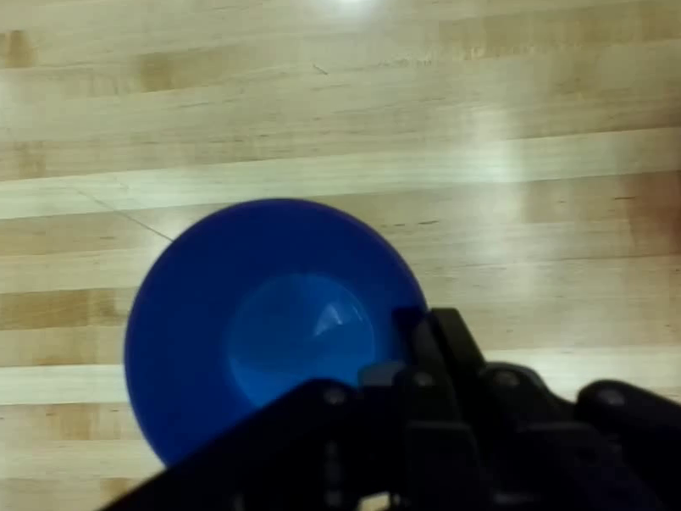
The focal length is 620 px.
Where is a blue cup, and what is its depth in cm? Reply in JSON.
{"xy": [277, 286], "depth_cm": 19.6}
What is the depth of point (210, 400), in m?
0.183
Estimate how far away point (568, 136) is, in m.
0.388
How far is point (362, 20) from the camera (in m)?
0.405
